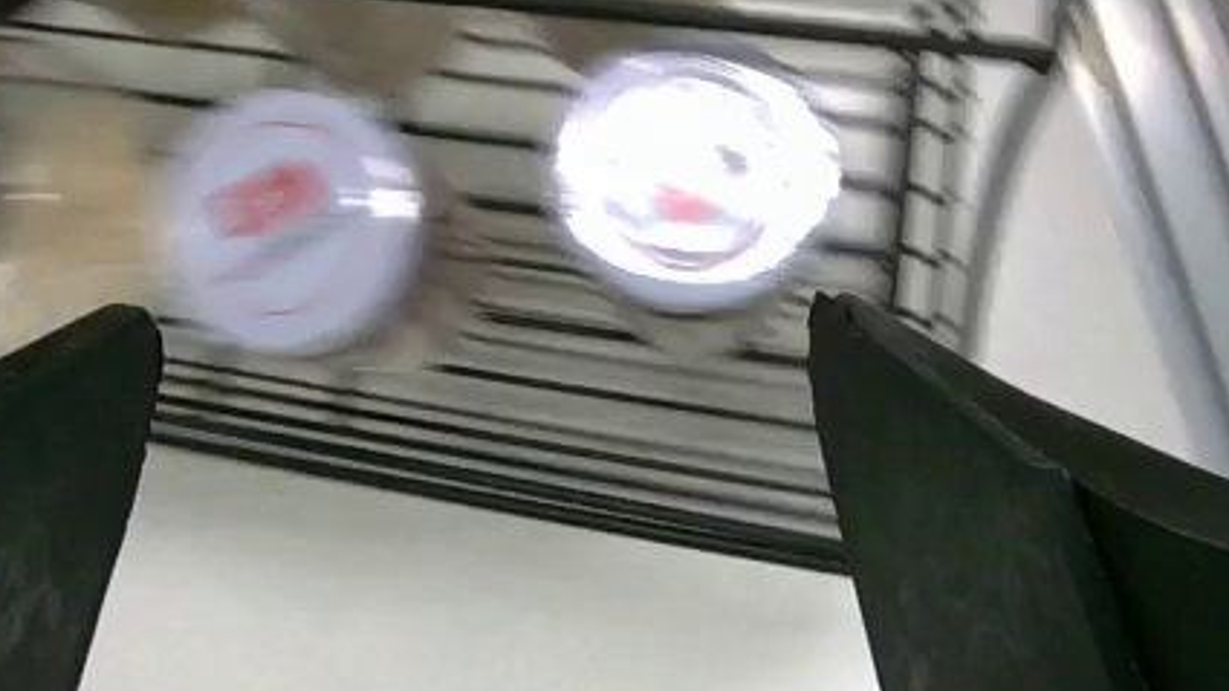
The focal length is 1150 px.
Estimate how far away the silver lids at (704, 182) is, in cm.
23.9
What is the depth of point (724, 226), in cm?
23.7
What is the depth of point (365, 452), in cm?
48.2
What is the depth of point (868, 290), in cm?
46.6
